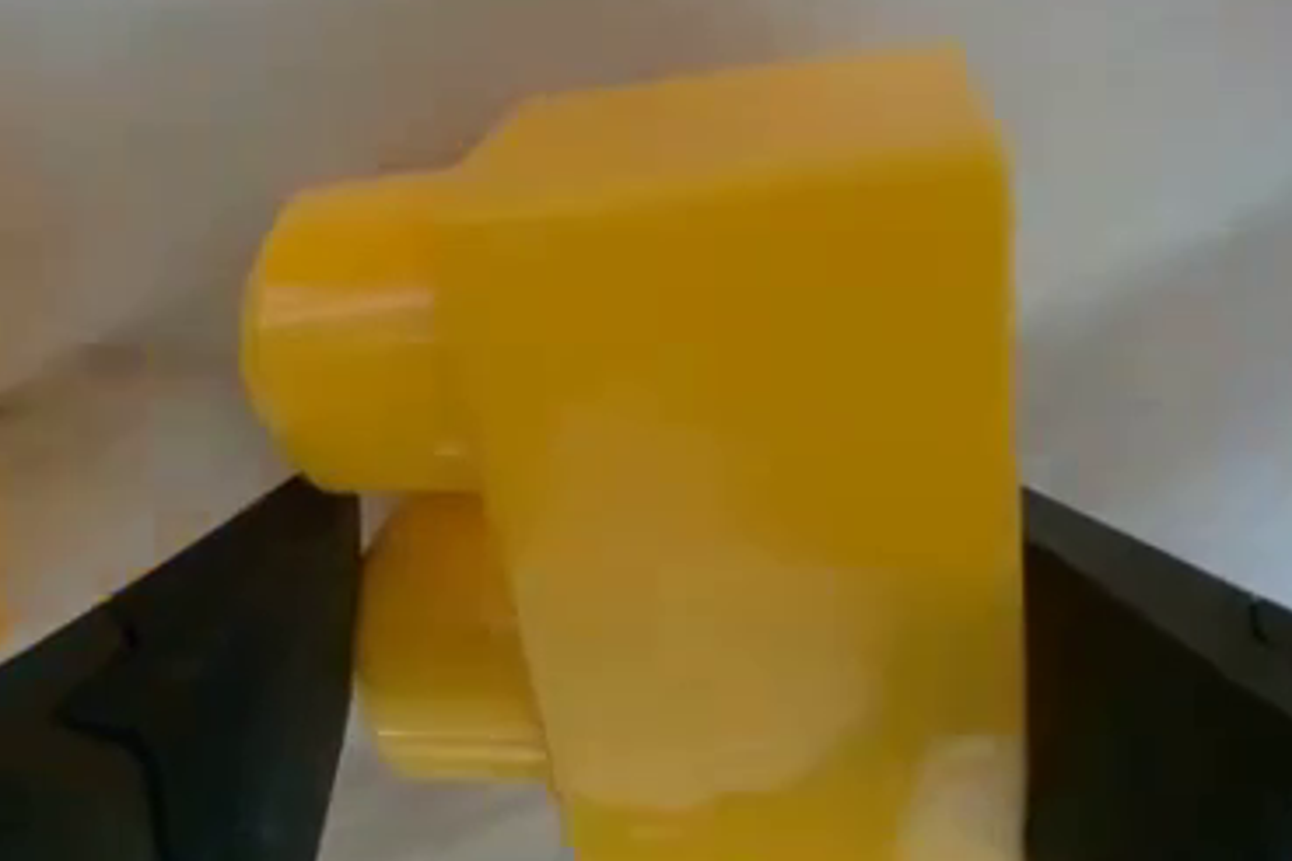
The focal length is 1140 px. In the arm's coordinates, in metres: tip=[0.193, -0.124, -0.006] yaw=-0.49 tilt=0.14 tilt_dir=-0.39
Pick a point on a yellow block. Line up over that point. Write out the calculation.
Yellow block: at (723, 460)
Where the gripper would land: (658, 508)
Offset right in the image ≈ -0.002 m
Offset up in the image ≈ 0.019 m
Image right, in the arm's axes = (cos(yaw), sin(yaw)) = (cos(-0.49), sin(-0.49)) = (0.882, -0.471)
Image up, in the arm's axes = (-sin(yaw), cos(yaw)) = (0.471, 0.882)
Move = offset right · image right + offset up · image up = -0.002 · (0.882, -0.471) + 0.019 · (0.471, 0.882) = (0.007, 0.018) m
Target = tip + move = (0.193, -0.124) + (0.007, 0.018) = (0.200, -0.106) m
Distance to move = √(0.007² + 0.018²) = 0.019 m
Lined up to begin with (within 0.02 m)? 0.019 < 0.02, so yes
